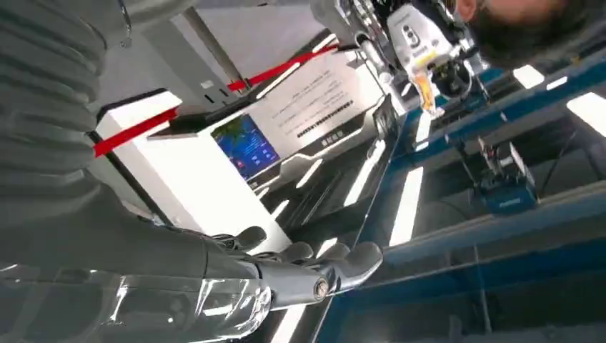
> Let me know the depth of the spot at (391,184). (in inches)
140.6 inches.
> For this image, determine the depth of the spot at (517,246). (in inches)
76.8 inches.
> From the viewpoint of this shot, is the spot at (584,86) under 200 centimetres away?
Nope.
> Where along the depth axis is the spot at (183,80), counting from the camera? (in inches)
48.9 inches.
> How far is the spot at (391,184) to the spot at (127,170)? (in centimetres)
290.8 centimetres.
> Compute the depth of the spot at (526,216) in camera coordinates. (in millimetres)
1906 millimetres.
